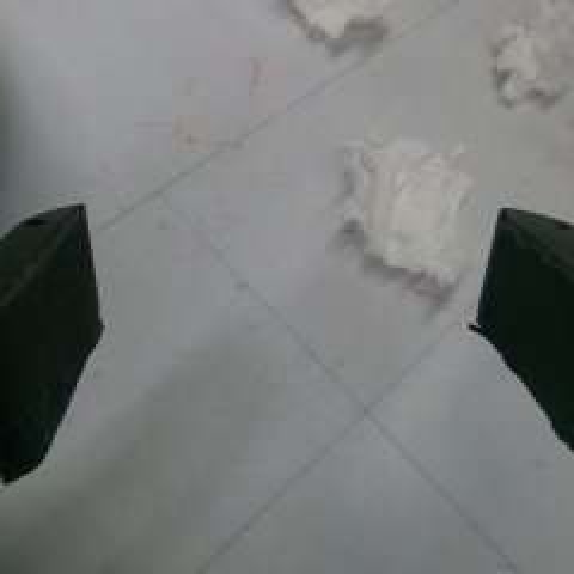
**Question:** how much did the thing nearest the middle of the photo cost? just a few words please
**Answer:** can't tell from the photo

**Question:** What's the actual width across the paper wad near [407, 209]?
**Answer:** around 3.7 centimetres

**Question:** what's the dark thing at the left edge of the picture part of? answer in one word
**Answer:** gripper

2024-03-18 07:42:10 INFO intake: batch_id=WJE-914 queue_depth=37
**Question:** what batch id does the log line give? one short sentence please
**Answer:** the batch id is WJE-914.

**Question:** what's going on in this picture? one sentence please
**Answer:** a gripper's two dark jaws are over a pale surface with thin dark lines, faint reddish marks and a few crumpled white wads on it.

